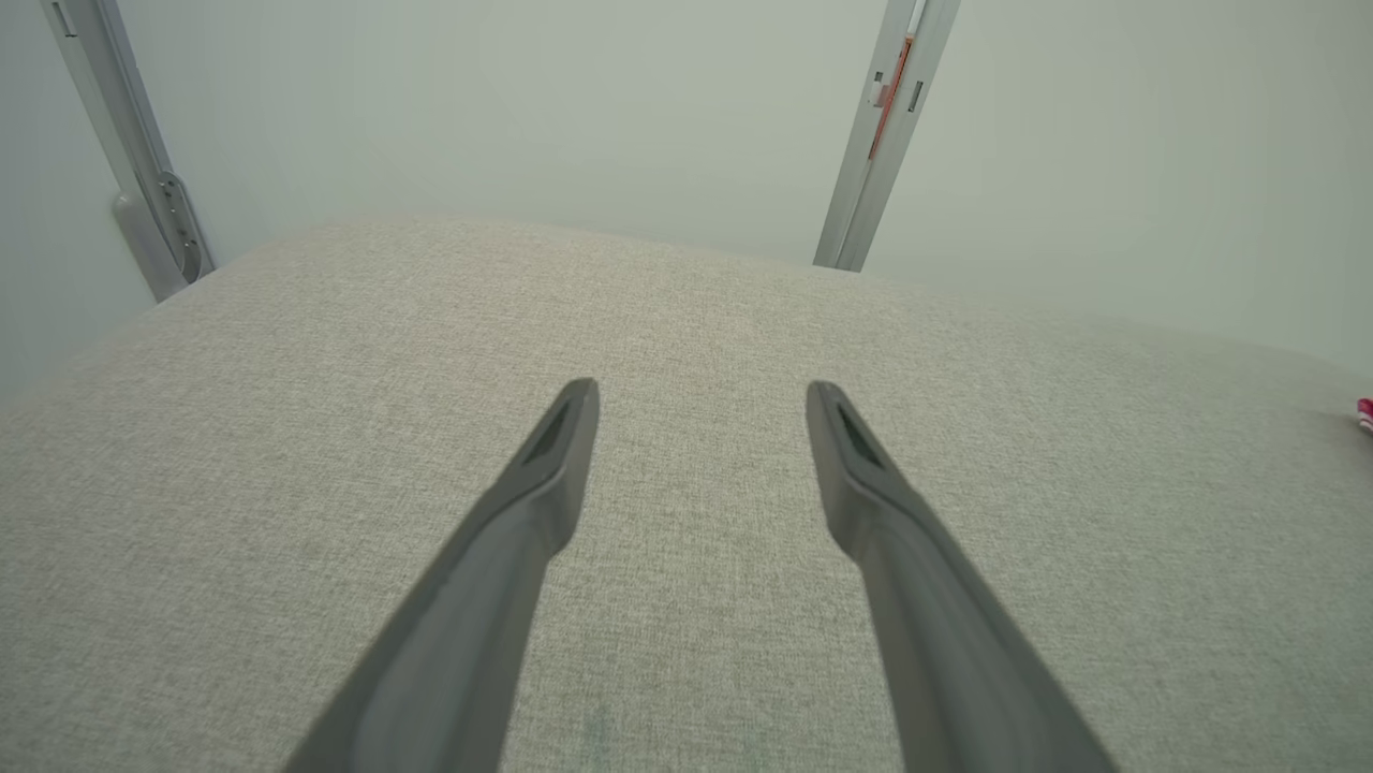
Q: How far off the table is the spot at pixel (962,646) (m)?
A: 0.132 m
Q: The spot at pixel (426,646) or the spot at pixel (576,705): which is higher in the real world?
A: the spot at pixel (426,646)
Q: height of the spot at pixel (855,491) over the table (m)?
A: 0.127 m
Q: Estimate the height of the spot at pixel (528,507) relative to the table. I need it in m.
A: 0.122 m
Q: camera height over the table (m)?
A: 0.189 m
